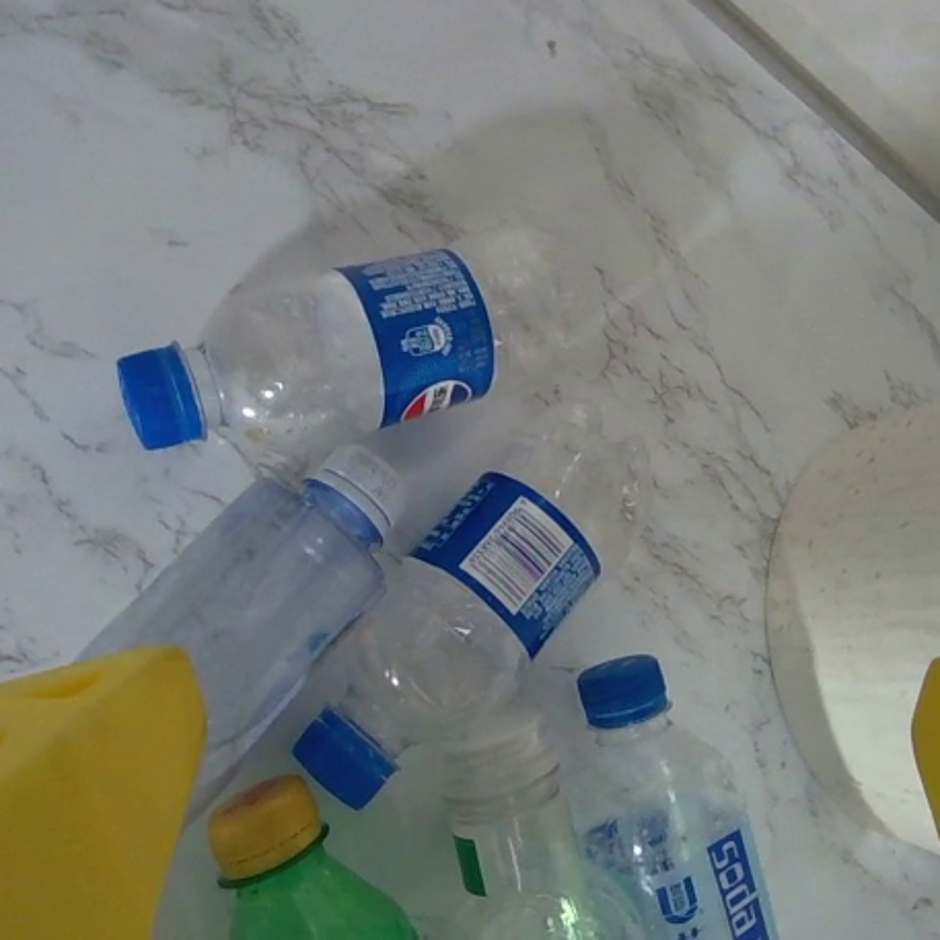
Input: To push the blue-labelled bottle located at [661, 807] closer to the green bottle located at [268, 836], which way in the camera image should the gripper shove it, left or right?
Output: left
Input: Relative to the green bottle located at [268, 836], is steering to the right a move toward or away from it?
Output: away from
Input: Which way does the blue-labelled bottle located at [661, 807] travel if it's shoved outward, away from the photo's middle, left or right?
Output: right
